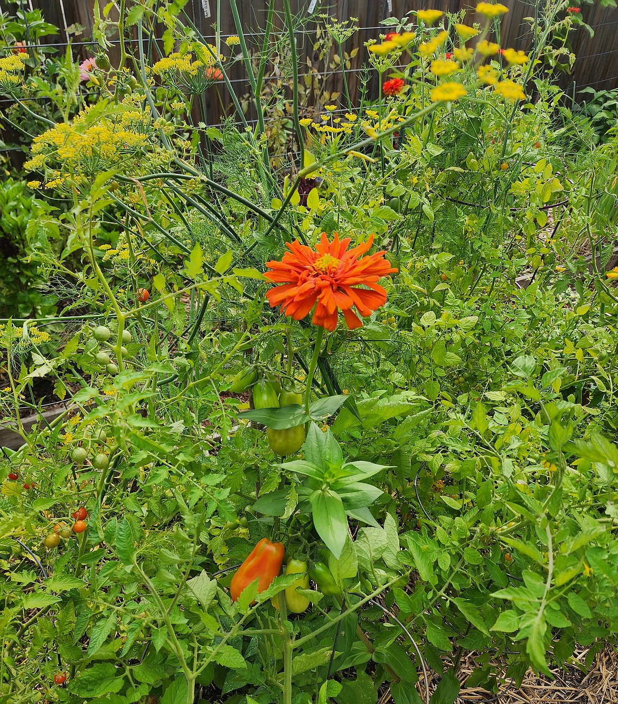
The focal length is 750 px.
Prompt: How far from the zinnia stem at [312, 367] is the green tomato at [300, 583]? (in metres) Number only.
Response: 0.199

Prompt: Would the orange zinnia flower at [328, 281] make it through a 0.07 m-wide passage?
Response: nope

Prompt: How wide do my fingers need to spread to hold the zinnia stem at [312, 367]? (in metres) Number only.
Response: 0.005

